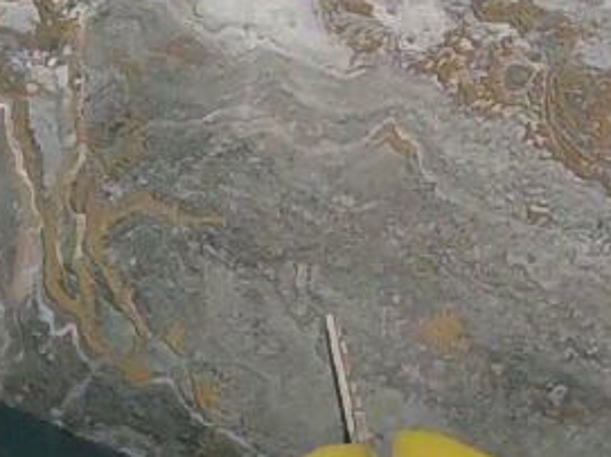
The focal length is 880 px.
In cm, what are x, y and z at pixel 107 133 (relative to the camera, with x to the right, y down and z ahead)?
(-4.3, -2.1, 19.3)

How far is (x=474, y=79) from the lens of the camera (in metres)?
0.176

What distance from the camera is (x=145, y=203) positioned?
188 millimetres

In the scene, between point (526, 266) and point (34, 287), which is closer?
point (526, 266)

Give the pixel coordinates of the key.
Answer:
(341, 392)

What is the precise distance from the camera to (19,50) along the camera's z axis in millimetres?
202

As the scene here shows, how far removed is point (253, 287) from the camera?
0.179m

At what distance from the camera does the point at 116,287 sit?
0.186 meters

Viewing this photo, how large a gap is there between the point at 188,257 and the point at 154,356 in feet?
0.068

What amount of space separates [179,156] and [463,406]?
0.254ft

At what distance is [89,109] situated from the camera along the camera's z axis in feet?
0.641

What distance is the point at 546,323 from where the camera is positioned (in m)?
0.164

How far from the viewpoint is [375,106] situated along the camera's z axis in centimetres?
18.0

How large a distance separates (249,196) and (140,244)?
0.025 meters

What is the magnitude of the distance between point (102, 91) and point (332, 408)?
85 mm

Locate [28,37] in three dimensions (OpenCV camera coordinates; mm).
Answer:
(-63, -44, 202)

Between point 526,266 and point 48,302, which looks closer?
point 526,266
